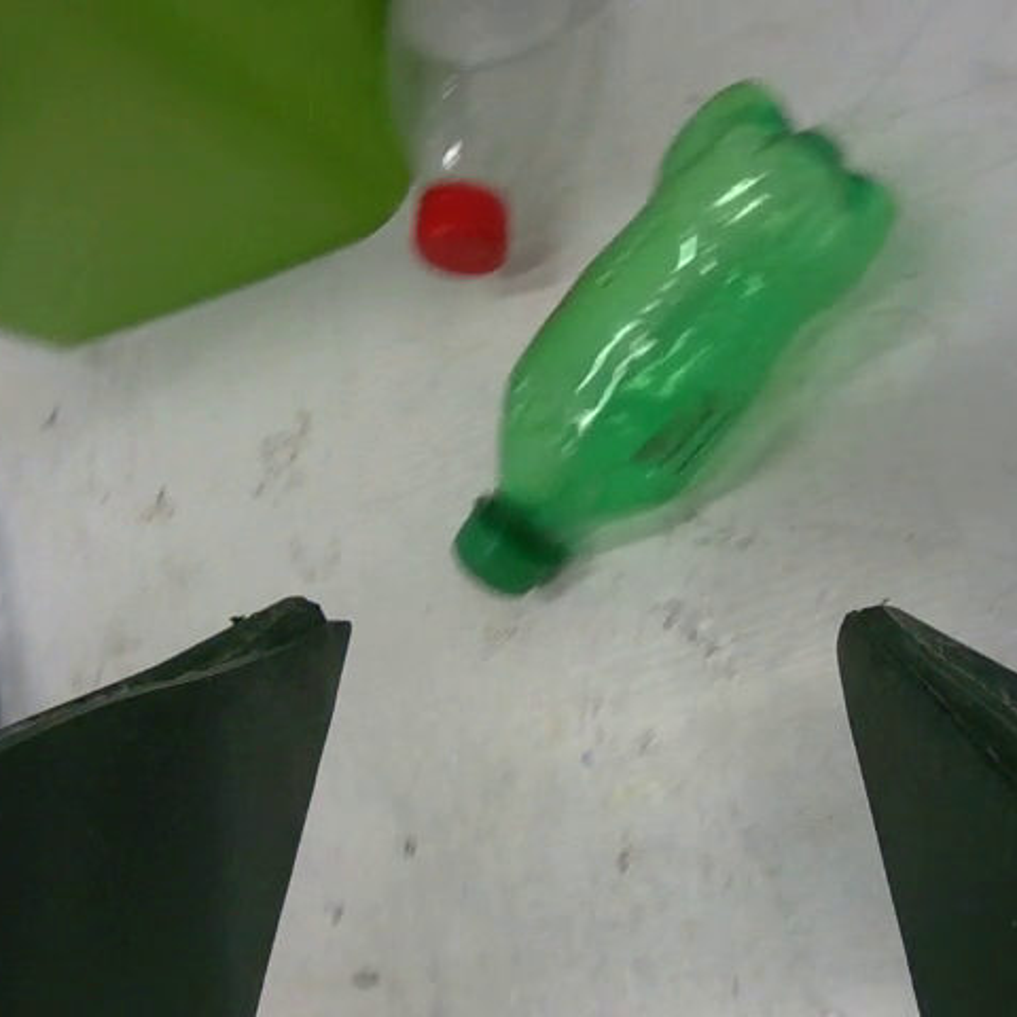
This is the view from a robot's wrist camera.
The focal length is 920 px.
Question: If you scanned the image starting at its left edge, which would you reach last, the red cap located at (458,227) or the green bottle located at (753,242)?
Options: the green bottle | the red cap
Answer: the green bottle

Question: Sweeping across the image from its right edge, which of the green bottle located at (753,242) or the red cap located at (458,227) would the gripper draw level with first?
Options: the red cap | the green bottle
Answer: the green bottle

